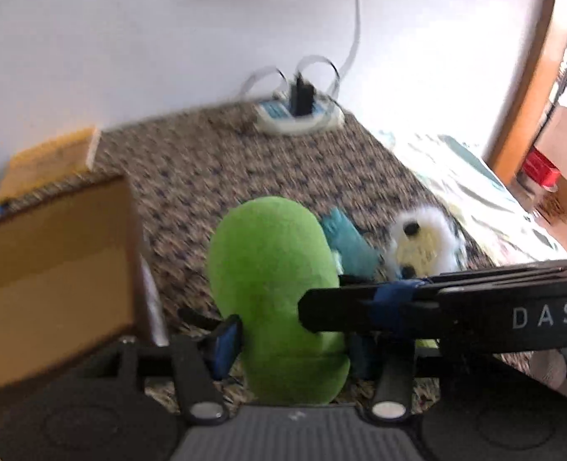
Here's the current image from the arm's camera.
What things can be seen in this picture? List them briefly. Green object, gripper, brown box-like object, power strip, fluffy toy, cables
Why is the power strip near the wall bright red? The power strip isn't red; it is mostly white, with a black plug in it.
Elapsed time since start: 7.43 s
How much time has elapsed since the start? 7.43 s have elapsed since the start.
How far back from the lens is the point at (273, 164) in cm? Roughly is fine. Roughly 52 centimeters
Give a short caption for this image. Robot gripper at a cluttered patterned surface
